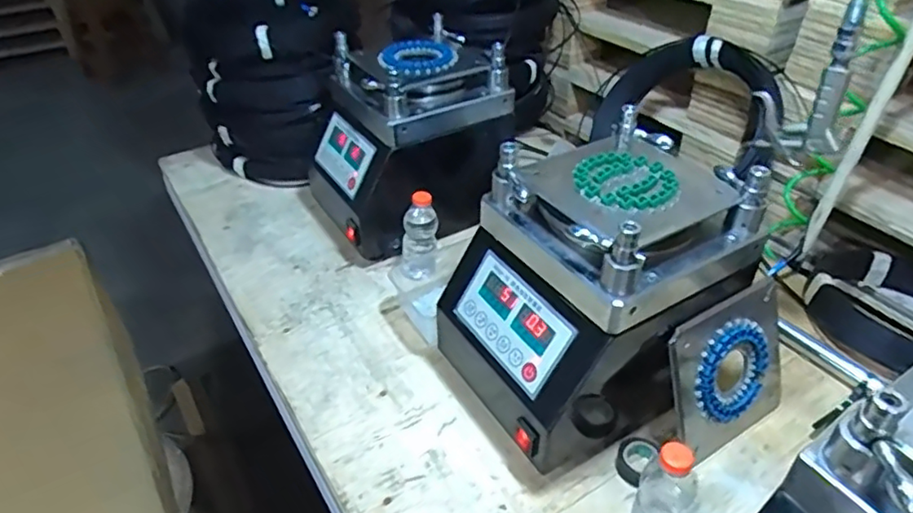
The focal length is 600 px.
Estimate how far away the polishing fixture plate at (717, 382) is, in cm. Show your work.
Opposite edges: (769, 278), (697, 463)
Physical size ~ 22.2 cm
Size in the image = sqrt((769 - 697)**2 + (463 - 278)**2) = 199 px
Distance = focal length * physical size / size in the image = 600 * 22.2 / 199 = 66.9 cm
